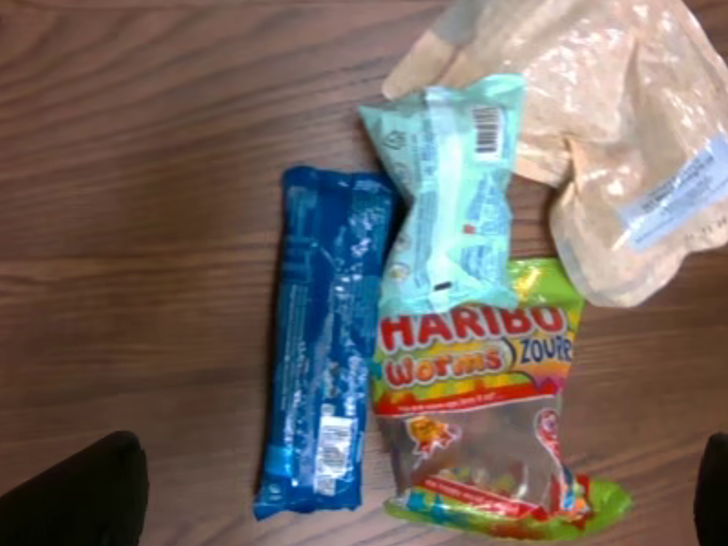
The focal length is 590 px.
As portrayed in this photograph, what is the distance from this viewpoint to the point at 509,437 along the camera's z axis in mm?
305

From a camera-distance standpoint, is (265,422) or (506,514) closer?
(506,514)

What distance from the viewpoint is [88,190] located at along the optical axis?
32.1cm

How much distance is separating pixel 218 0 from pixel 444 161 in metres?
0.147

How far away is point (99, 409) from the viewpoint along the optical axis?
13.42 inches

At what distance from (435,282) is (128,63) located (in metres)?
0.196

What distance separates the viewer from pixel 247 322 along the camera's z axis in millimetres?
342

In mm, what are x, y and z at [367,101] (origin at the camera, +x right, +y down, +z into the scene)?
(3, -96, 330)

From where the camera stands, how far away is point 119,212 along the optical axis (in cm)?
32.5

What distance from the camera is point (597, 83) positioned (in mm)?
312

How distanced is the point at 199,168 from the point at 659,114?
252 millimetres

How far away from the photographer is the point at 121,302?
1.091 ft

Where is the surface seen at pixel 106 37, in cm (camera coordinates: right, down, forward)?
(-13.1, -12.1, 31.0)

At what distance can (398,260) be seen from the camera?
1.025 ft

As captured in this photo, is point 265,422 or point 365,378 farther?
point 265,422

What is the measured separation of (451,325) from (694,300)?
6.97 inches

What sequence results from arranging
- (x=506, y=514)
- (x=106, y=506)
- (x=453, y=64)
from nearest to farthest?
(x=106, y=506)
(x=506, y=514)
(x=453, y=64)

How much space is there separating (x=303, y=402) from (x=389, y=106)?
0.164 meters

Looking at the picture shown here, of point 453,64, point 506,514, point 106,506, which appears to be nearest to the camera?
point 106,506

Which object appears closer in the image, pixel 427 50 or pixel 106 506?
pixel 106 506

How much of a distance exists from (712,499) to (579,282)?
27.4 centimetres

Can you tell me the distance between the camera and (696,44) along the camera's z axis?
1.028 feet

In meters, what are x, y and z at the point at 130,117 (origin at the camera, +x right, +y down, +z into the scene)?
(-0.121, -0.081, 0.317)
